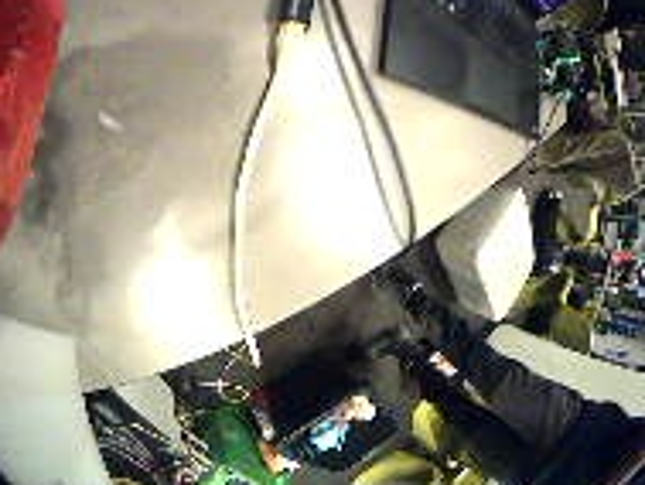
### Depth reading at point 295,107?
165 millimeters

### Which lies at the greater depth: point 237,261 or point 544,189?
point 544,189

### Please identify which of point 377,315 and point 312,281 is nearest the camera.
point 312,281

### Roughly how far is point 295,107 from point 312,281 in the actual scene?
136 millimeters

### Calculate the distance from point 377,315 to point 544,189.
1986 millimeters

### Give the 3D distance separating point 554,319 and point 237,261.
2508 millimeters

